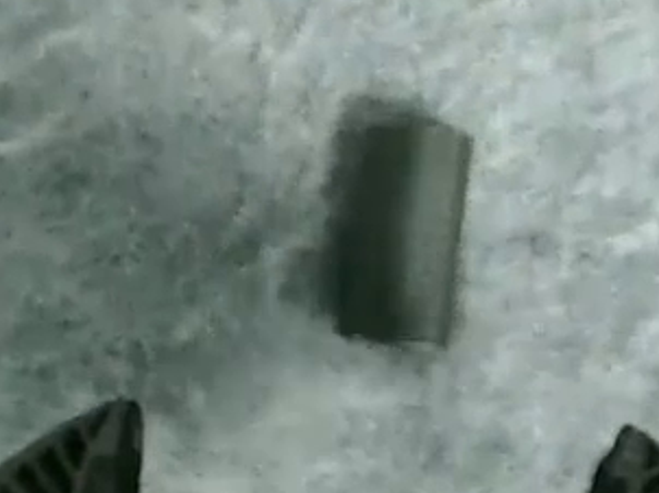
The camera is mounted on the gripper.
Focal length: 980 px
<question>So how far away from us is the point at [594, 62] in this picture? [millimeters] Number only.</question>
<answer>166</answer>
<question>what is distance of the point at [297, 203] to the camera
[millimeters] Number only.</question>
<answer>167</answer>
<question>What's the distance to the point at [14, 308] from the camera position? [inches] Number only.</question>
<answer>6.6</answer>
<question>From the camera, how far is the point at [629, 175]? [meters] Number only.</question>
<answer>0.164</answer>
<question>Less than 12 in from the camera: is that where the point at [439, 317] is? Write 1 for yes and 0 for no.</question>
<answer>1</answer>
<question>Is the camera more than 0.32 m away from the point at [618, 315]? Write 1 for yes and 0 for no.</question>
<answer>0</answer>
